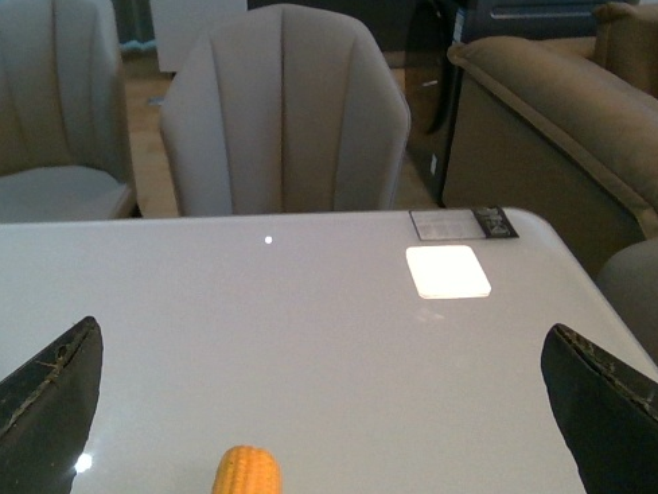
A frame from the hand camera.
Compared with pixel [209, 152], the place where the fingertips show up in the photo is lower.
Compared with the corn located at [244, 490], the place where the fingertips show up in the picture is higher.
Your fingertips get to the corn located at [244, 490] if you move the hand 1.2 inches left, 10.8 inches down and 5.9 inches forward.
